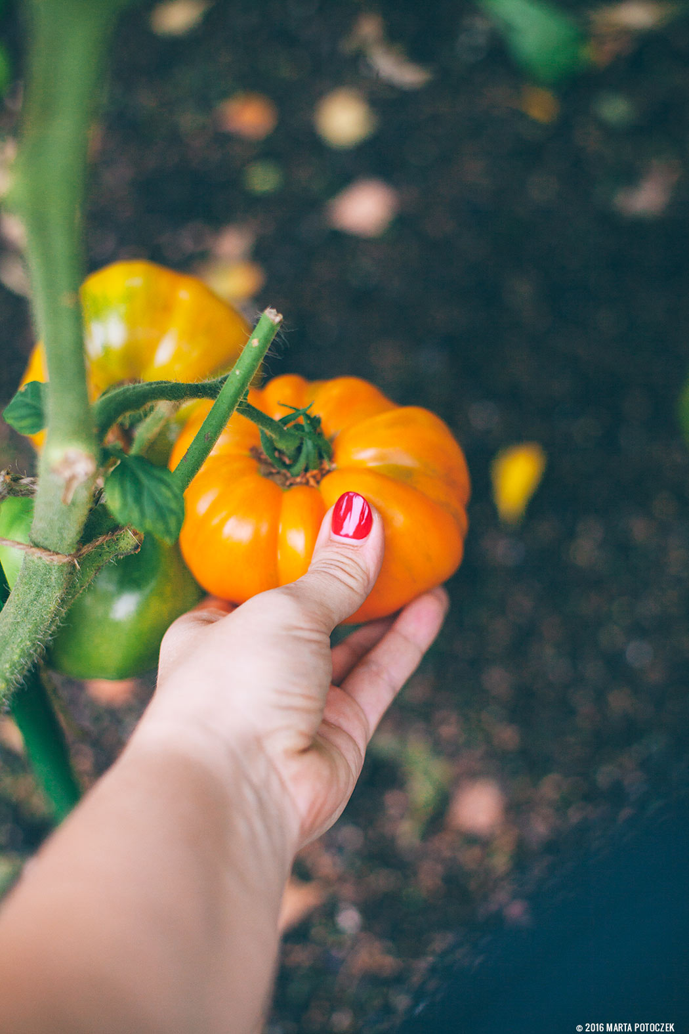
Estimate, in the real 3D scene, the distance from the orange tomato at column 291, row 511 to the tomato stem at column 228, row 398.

Best guess: 3 inches.

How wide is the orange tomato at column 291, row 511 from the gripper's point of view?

Just about 4 inches.

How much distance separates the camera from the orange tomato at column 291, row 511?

It's about 13 inches away.

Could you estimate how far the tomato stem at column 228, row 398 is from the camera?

It's about 10 inches away.

